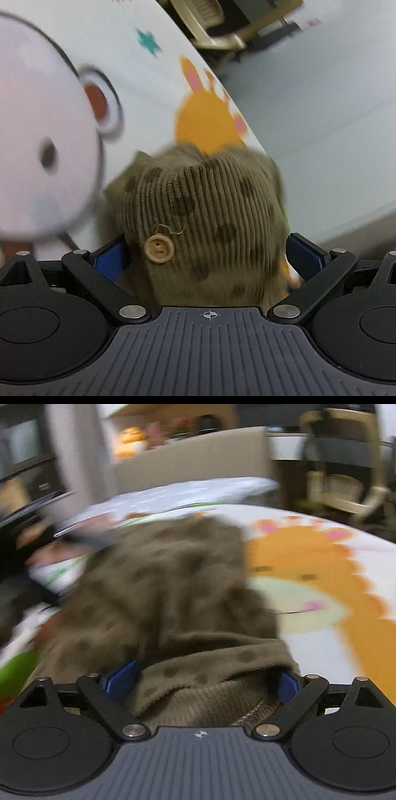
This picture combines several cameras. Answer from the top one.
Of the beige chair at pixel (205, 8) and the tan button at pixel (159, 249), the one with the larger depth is the beige chair.
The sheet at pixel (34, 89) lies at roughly 0.15 m from the camera.
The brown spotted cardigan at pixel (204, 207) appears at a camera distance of 0.12 m.
